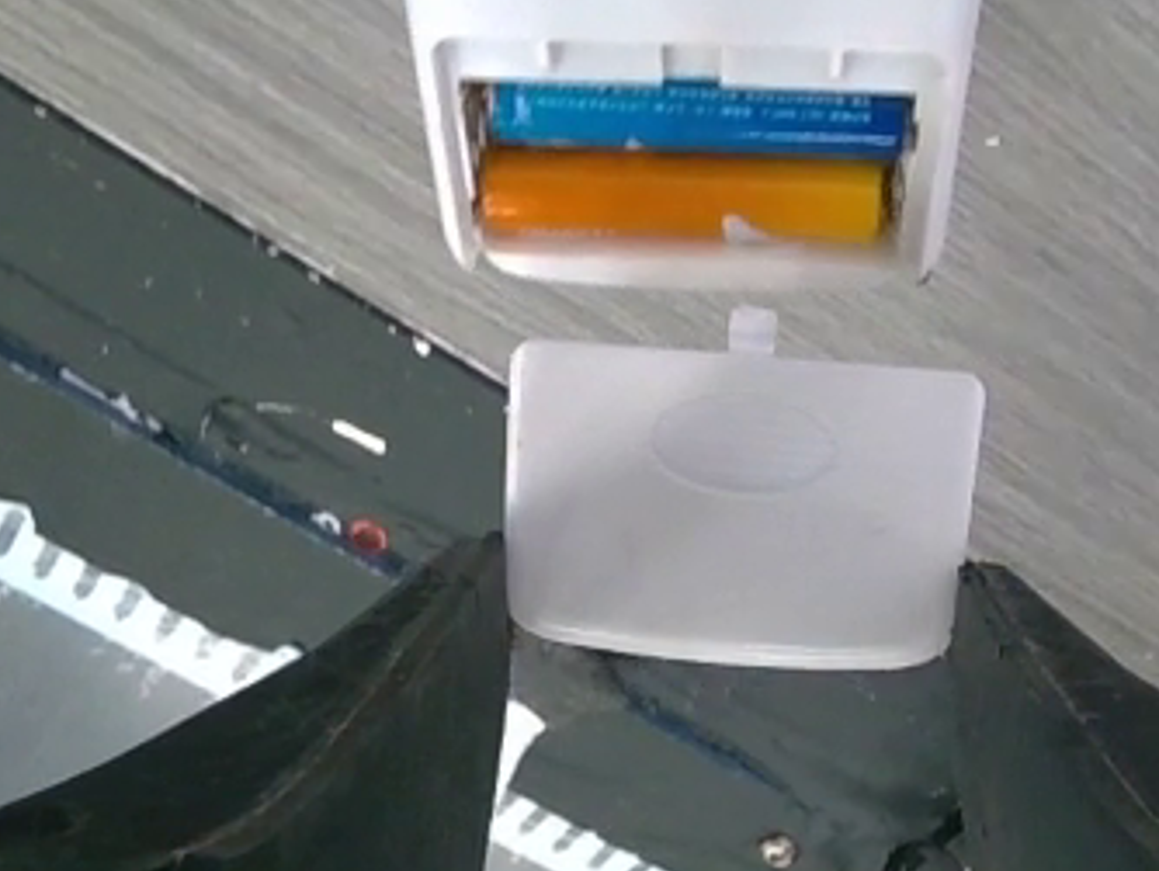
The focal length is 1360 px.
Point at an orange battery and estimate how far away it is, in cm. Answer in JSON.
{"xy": [536, 192], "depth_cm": 14.1}
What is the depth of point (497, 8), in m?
0.122
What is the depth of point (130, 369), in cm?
30.2
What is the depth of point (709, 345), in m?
0.290
